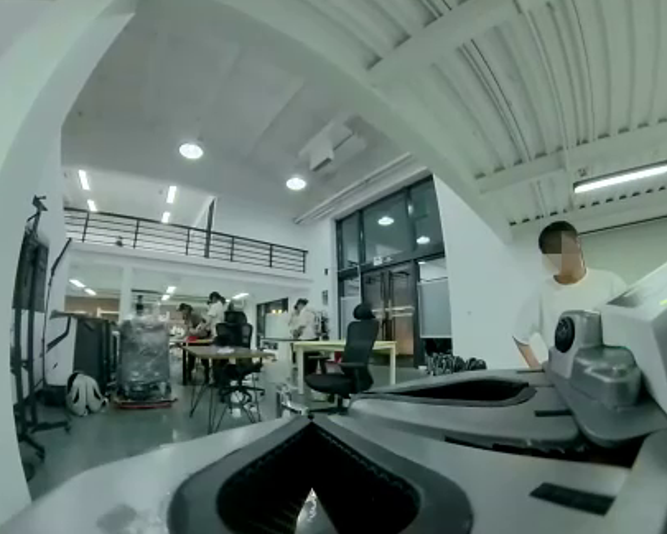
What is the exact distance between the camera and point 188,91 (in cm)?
373.7

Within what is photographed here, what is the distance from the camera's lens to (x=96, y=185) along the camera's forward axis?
15.793 ft

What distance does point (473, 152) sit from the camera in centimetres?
222.0

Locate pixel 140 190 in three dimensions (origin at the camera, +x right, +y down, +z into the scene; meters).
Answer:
(-5.162, -2.240, 5.591)

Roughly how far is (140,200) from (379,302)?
7.214 meters

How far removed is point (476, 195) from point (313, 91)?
3594 millimetres

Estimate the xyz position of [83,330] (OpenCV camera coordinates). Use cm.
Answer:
(-258.4, 59.5, 179.5)

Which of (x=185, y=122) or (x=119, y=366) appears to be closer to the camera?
(x=119, y=366)

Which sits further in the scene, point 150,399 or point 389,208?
point 389,208

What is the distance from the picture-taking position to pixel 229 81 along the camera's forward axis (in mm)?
3782

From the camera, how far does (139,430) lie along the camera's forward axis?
142.4cm

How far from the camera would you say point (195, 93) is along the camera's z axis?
3803 millimetres

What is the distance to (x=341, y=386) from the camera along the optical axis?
1919 mm

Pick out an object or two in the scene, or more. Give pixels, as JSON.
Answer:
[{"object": "strip lamp", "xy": [621, 178]}]

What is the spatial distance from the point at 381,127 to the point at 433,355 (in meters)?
4.007

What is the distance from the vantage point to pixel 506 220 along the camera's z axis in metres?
3.612

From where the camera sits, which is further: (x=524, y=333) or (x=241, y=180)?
(x=241, y=180)

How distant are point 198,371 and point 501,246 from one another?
5761 millimetres
